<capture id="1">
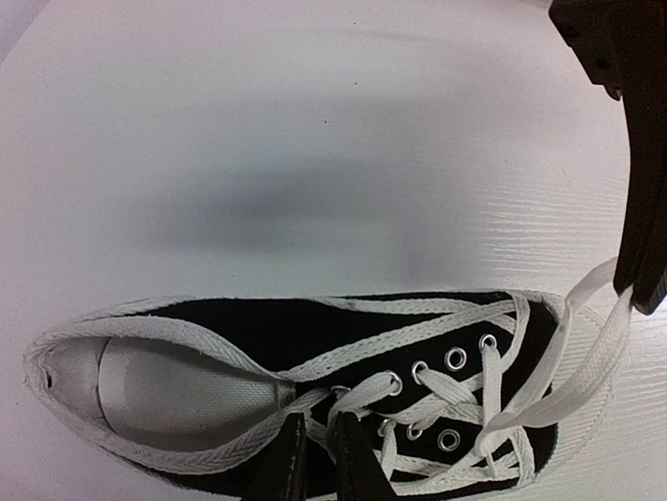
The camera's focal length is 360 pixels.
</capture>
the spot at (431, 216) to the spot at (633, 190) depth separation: 12.2cm
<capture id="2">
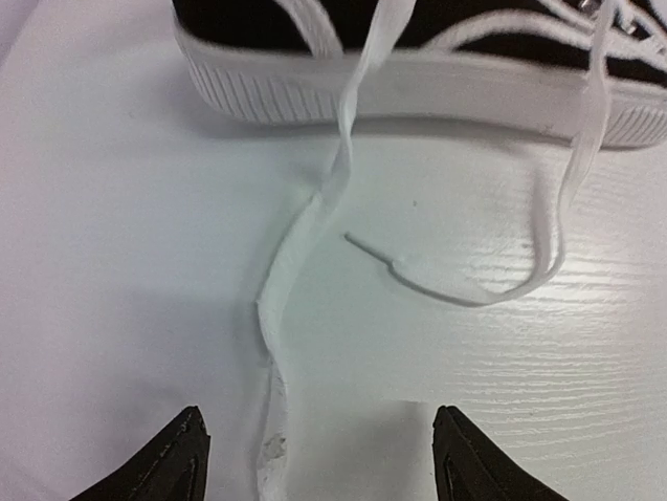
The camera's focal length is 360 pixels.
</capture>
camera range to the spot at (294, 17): 8.0cm
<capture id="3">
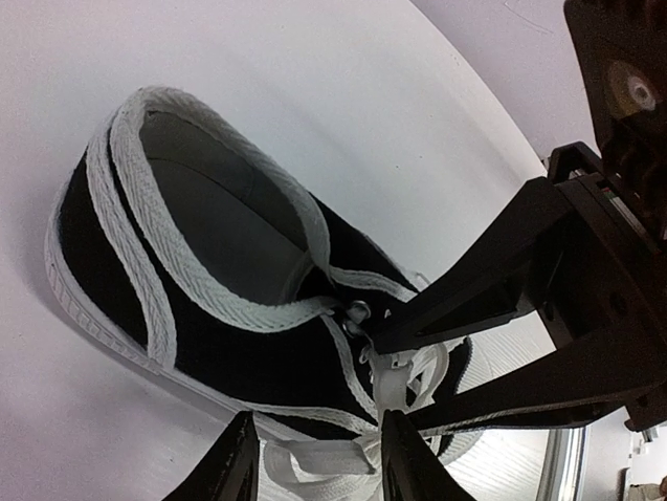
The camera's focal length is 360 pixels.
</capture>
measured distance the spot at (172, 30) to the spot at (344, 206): 16.1cm
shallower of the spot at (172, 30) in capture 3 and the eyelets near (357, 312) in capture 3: the eyelets near (357, 312) in capture 3
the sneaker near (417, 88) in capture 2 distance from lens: 10.2cm
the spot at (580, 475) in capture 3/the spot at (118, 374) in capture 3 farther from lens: the spot at (580, 475) in capture 3
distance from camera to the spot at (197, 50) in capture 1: 23.2cm
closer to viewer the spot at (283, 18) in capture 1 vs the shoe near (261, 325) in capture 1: the shoe near (261, 325) in capture 1
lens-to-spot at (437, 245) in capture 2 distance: 11.4cm
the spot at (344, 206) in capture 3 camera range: 22.2cm
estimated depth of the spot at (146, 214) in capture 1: 18.6cm
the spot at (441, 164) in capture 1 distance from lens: 20.0cm
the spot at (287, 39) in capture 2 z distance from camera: 8.8cm
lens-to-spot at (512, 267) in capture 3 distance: 10.1cm
